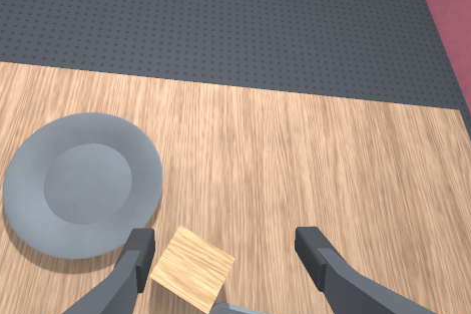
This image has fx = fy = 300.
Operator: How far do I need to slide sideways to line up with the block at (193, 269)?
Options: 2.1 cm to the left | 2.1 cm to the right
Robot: 2.1 cm to the left
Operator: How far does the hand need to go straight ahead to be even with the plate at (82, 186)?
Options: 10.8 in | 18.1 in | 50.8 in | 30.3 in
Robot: 10.8 in
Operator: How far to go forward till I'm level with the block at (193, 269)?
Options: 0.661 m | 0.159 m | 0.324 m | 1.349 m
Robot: 0.159 m
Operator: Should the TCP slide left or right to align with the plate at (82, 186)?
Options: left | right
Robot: left
